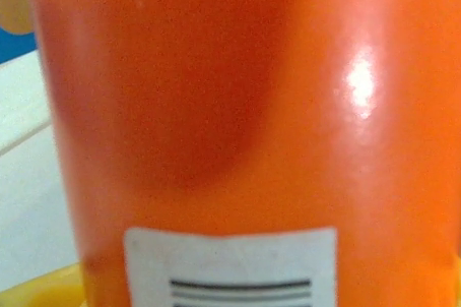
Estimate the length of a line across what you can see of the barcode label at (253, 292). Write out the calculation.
Physical span ≈ 2.6 cm
Endpoints: (131, 293), (335, 292)
Span in pixels = √((335 - 131)² + (293 - 292)²) = 204 px
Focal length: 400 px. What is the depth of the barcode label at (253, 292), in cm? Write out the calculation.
Distance = focal length · physical span / span in pixels = 400 · 2.6 / 204 = 5.1 cm
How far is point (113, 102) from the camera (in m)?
0.045
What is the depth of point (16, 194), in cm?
53.1
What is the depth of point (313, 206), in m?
0.045
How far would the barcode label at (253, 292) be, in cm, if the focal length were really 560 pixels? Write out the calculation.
Distance = focal length · physical span / span in pixels = 560 · 2.6 / 204 = 7.1 cm
